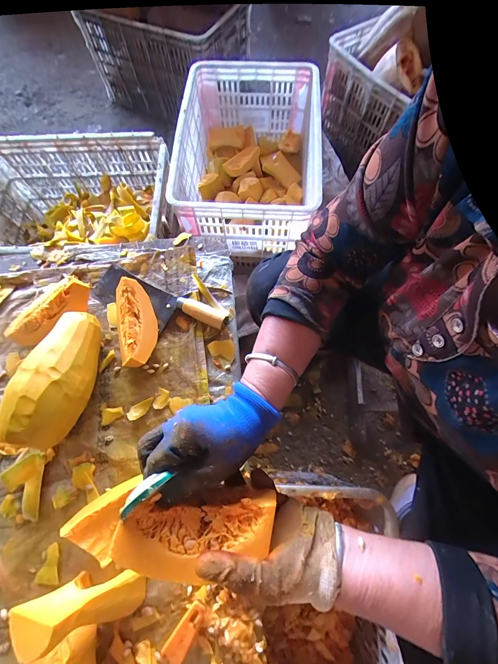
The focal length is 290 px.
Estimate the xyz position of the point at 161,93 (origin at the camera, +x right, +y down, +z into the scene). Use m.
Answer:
(-0.321, -0.874, 1.075)

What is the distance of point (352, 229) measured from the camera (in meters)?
0.286

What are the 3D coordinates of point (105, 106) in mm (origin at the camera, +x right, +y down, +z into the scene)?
(-564, -888, 1156)

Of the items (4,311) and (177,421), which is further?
(4,311)

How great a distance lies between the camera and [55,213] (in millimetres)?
810

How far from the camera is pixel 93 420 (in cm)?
49.4

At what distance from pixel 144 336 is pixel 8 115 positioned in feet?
4.507

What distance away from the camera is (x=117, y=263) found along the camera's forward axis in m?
0.593

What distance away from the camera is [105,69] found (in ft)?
3.233

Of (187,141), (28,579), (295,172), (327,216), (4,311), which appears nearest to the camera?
(327,216)

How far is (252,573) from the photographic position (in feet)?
0.783

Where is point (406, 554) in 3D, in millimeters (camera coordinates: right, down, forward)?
(143, 202, 267)

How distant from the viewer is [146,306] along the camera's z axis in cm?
53.3

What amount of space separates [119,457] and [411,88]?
1.093 meters

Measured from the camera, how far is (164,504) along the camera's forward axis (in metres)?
0.270

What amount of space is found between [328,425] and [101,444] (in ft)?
1.784

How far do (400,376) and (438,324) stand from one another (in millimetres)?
92

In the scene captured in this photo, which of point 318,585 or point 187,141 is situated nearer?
point 318,585

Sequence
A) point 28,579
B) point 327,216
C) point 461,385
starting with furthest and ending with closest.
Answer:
point 28,579
point 327,216
point 461,385

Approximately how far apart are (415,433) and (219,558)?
0.397 meters

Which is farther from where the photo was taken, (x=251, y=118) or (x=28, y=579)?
(x=251, y=118)

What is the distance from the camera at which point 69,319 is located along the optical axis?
19.01 inches

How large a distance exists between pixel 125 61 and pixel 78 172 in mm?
436
